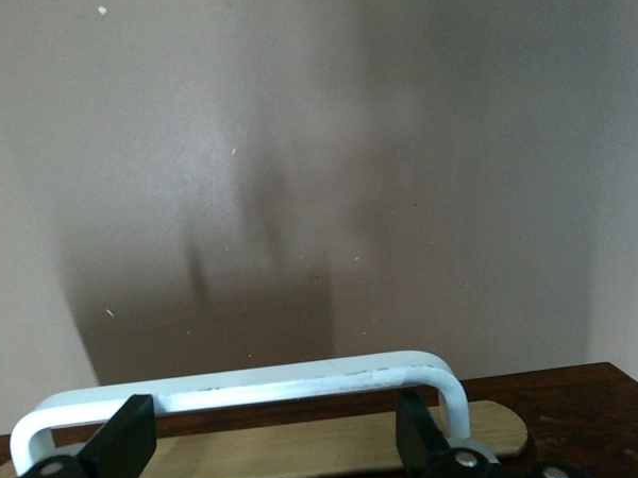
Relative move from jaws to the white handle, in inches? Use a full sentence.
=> Reaching the white handle means the fingers travel 1.6 inches right, 1.0 inches up and 0.9 inches back.
